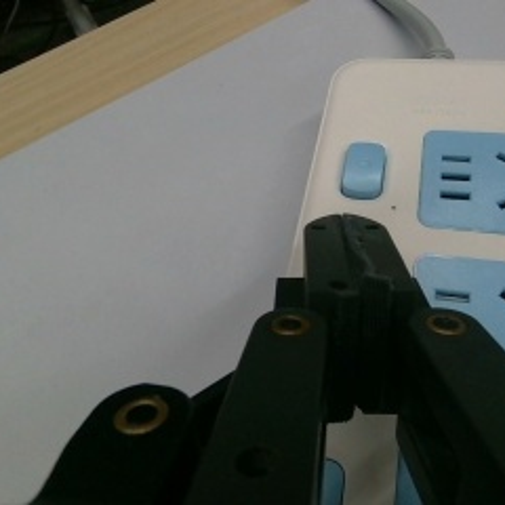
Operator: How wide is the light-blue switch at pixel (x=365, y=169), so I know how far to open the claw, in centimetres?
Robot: 1.2 centimetres
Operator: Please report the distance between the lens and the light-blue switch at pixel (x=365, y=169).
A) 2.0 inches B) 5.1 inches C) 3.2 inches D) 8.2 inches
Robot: B)
